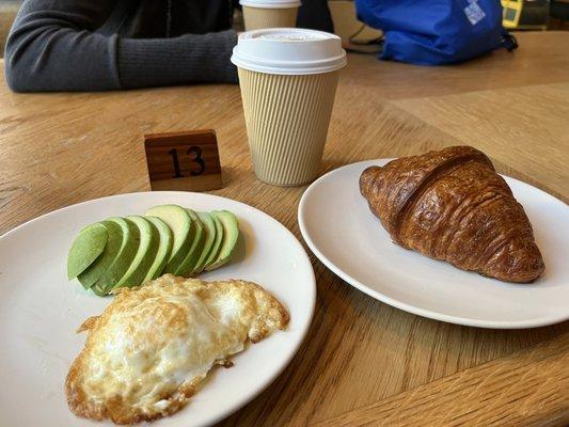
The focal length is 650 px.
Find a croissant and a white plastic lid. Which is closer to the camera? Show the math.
Croissant: pixel (454, 212), depth ≈ 45.4 cm
White plastic lid: pixel (288, 51), depth ≈ 50.4 cm
Comparison: 45.4 < 50.4
Answer: croissant
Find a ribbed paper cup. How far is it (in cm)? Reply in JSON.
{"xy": [287, 99], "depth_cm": 52.6}
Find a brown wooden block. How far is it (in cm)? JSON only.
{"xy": [184, 160], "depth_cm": 55.4}
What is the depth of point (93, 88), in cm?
78.6
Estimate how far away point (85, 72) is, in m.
0.771
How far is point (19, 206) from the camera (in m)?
0.526
